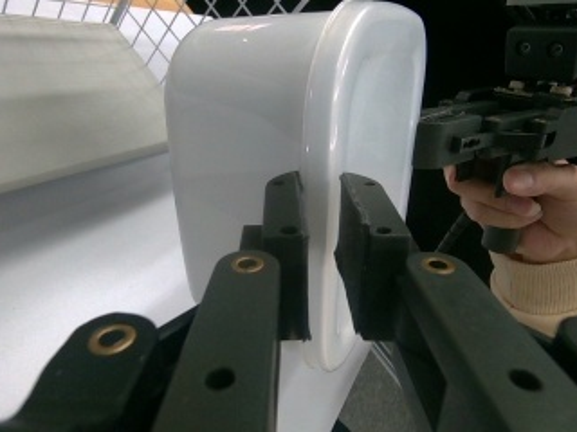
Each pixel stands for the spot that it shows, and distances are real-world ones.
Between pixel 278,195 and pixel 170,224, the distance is 264mm.
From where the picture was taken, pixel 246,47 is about 135mm away.
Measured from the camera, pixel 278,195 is 100mm away.
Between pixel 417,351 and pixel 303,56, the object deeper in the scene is pixel 303,56.
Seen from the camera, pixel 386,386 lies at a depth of 1533mm.
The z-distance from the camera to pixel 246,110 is 136mm.
